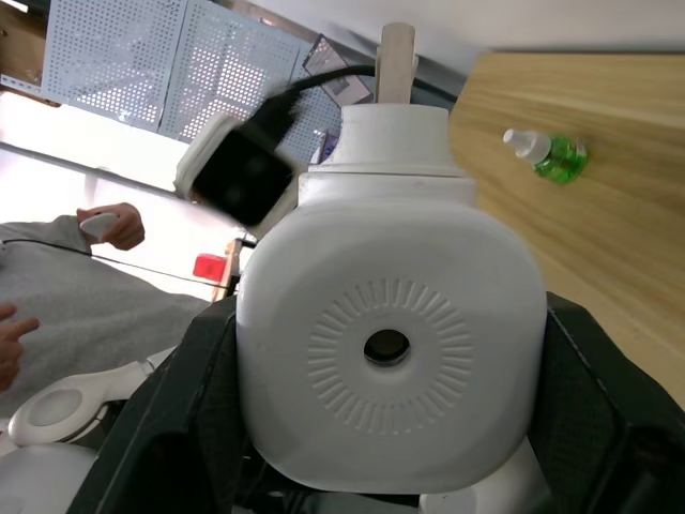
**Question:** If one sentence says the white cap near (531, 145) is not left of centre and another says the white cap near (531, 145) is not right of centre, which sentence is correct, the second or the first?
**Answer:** The first

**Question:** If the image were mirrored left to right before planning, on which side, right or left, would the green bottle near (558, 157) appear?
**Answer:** Left

